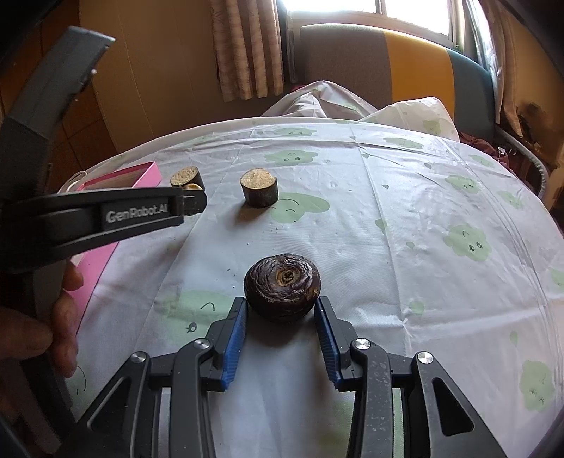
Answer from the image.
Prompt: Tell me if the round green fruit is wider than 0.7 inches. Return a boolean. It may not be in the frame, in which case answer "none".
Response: none

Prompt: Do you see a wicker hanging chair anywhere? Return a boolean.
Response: False

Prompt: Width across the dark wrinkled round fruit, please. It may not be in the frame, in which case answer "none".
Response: Best guess: 1.7 inches.

